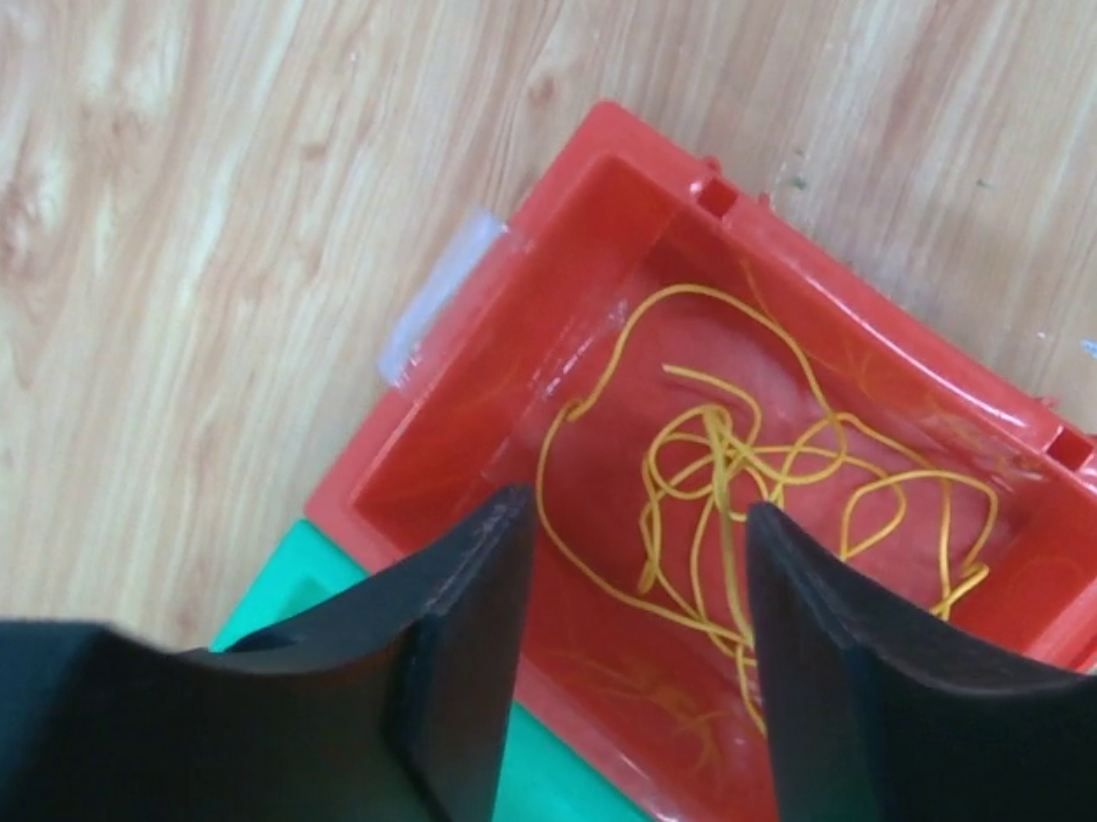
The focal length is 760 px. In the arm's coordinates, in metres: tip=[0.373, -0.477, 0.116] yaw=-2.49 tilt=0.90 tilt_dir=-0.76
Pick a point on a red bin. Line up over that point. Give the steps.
Red bin: at (466, 410)
Spot straight below the gripper: (694, 480)
Error right in the image ≈ -0.052 m
Error up in the image ≈ 0.019 m
Image right, in the arm's axes = (cos(yaw), sin(yaw)) = (cos(-2.49), sin(-2.49)) = (-0.795, -0.606)
Image up, in the arm's axes = (-sin(yaw), cos(yaw)) = (0.606, -0.795)
Move = error right × image right + error up × image up = -0.052 × (-0.795, -0.606) + 0.019 × (0.606, -0.795) = (0.053, 0.016) m
Target = tip + move = (0.373, -0.477) + (0.053, 0.016) = (0.426, -0.461) m
Length of the move = √(0.053² + 0.016²) = 0.055 m
Lined up before moving (within 0.02 m)? 0.055 ≥ 0.02, so no
